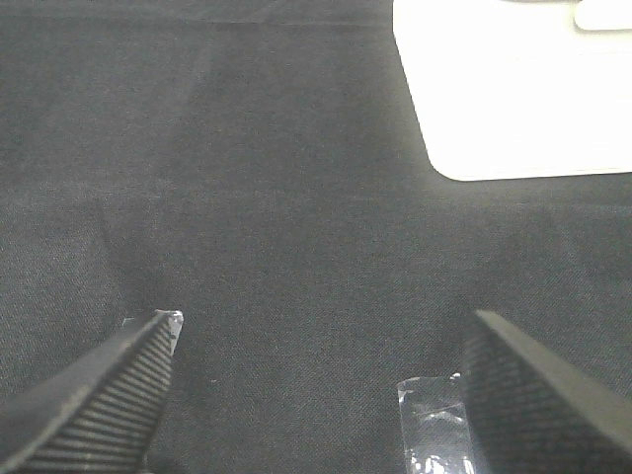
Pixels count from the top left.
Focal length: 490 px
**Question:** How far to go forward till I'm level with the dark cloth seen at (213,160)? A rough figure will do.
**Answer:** 39 centimetres

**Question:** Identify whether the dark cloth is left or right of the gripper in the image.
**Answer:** left

